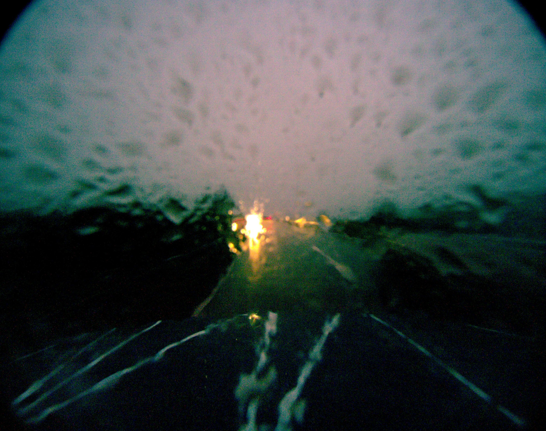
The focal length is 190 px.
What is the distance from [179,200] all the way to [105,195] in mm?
5532

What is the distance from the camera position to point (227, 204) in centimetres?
2736

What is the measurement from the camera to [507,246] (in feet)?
7.55

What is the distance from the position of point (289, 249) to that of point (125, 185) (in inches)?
475

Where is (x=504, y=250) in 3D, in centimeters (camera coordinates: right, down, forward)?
(298, 42, 248)

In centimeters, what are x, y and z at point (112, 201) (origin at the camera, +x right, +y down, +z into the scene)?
(-1064, -109, 1265)

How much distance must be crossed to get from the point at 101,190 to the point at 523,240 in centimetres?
1726

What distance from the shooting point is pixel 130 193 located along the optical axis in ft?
44.1

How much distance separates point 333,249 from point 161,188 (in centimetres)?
1573

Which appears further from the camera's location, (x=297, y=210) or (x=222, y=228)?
(x=222, y=228)

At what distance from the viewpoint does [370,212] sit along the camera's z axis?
24.1m

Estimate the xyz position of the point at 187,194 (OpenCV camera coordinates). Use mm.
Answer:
(-7828, -2123, 17410)

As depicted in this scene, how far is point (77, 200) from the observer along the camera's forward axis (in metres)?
11.6

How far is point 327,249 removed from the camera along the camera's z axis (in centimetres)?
915

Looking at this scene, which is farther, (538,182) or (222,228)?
(222,228)

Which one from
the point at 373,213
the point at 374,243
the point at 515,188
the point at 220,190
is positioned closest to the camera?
the point at 515,188

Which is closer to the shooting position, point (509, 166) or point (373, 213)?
point (509, 166)

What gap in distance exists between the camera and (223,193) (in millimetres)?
32630

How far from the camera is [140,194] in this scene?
13.4 meters

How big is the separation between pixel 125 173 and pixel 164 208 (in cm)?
483

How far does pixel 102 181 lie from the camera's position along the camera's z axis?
495 inches

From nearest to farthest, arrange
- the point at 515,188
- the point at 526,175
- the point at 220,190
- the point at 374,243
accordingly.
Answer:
the point at 526,175
the point at 515,188
the point at 374,243
the point at 220,190

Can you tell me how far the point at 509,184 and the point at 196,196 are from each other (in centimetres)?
3762
